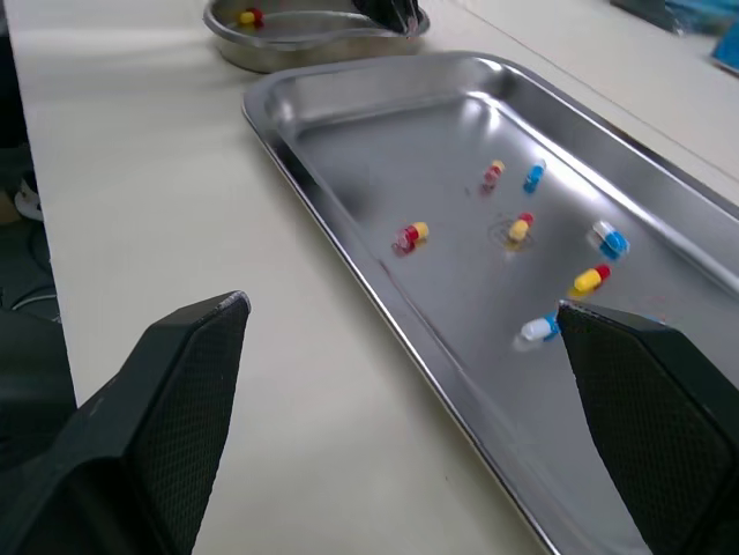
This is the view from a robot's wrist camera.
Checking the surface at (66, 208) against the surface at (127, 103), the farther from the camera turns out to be the surface at (127, 103).
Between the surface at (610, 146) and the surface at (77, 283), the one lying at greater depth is the surface at (610, 146).
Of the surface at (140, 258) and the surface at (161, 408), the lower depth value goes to the surface at (161, 408).
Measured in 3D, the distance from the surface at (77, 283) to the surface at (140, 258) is 2.5 centimeters.
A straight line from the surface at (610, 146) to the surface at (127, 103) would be 29.5 centimeters long.
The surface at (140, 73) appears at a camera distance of 29.3 centimeters.
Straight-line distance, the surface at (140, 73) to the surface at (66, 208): 13.6 centimeters.
